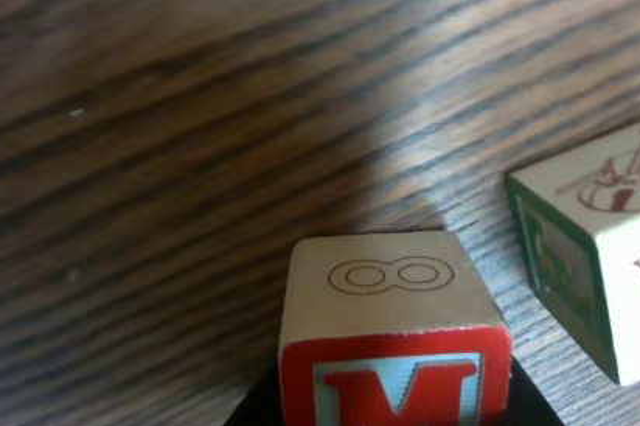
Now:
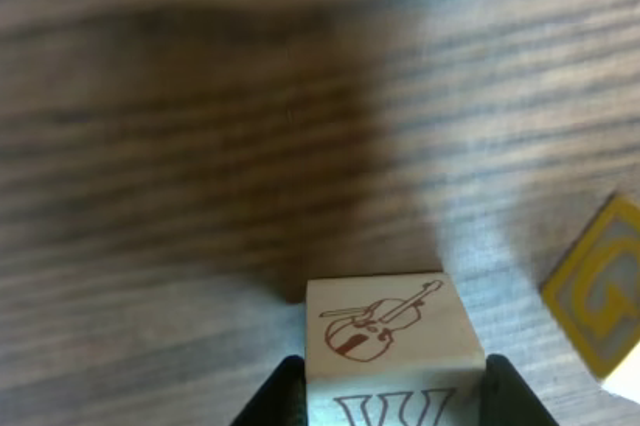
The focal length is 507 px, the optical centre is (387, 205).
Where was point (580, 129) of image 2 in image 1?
out of view
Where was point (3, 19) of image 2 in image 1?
out of view
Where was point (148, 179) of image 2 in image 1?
[275, 122]
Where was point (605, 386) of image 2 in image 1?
out of view
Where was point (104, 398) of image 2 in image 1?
hidden
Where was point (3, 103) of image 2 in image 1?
[104, 63]
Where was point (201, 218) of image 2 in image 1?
[339, 157]
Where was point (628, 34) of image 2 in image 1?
out of view
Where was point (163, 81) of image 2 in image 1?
out of view
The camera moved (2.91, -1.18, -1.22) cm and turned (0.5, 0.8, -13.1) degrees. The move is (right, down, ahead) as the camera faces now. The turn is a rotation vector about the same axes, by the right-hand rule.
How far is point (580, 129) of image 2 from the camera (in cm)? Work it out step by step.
Match in image 1: out of view, so can't triangulate
Depth ≈ 10.2 cm
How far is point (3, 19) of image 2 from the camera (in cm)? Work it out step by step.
Match in image 1: out of view, so can't triangulate
Depth ≈ 8.1 cm
